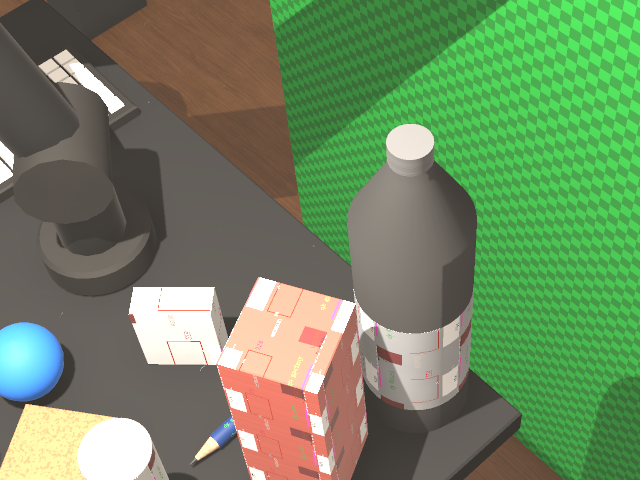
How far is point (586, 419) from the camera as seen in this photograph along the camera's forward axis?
1593mm

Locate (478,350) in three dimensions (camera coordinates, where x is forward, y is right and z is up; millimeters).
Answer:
(1741, 244, -170)

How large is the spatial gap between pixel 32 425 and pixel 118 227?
0.638 ft

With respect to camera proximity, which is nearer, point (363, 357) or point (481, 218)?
point (363, 357)

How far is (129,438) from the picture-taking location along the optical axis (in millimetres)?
796

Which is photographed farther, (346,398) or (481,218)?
(481,218)

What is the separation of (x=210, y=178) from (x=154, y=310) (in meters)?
0.222

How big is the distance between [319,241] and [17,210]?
30.1 centimetres

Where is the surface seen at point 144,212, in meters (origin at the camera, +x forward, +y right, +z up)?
(1.045, -0.162, 0.025)

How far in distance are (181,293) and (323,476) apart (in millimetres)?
198

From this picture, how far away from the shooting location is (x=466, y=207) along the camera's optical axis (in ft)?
2.468

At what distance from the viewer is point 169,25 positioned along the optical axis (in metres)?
2.477

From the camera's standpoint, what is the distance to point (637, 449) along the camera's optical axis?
5.011ft

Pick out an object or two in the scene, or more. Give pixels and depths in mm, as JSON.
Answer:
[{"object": "box", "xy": [178, 324], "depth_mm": 931}]

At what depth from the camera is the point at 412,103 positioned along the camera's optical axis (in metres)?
1.448

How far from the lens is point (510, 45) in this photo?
3.968 ft

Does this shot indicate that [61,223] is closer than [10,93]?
No

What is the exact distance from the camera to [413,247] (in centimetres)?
73.5
